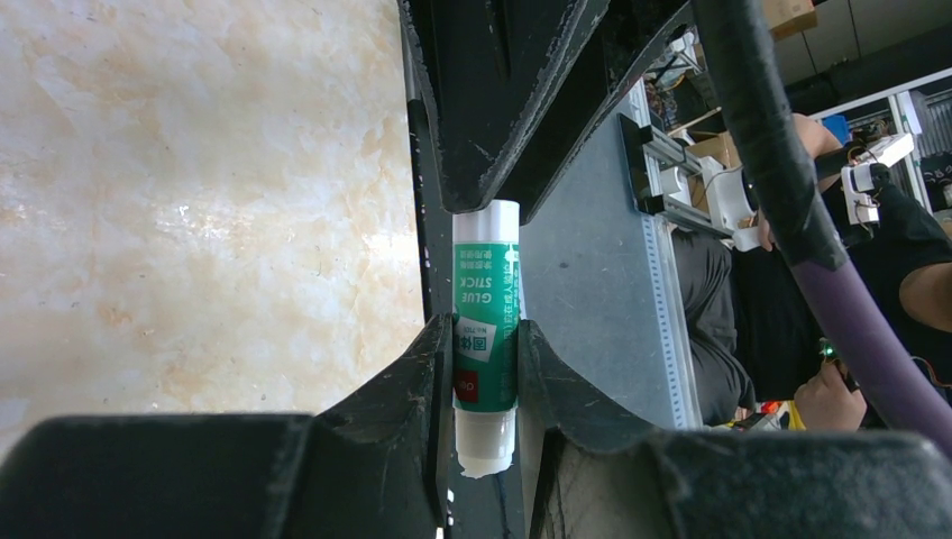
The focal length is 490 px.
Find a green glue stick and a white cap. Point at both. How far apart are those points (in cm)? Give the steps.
Green glue stick: pixel (484, 229), depth ≈ 13.7 cm
White cap: pixel (484, 427), depth ≈ 13.5 cm
Difference across the image ≈ 5.5 cm
Depth difference = 13.7 - 13.5 = 0.2 cm
Straight-line distance = √(difference across the image² + depth difference²) = √(5.5² + 0.2²) = 5.5 cm
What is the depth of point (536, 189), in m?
0.155
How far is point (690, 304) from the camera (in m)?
0.992
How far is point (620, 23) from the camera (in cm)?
14.3
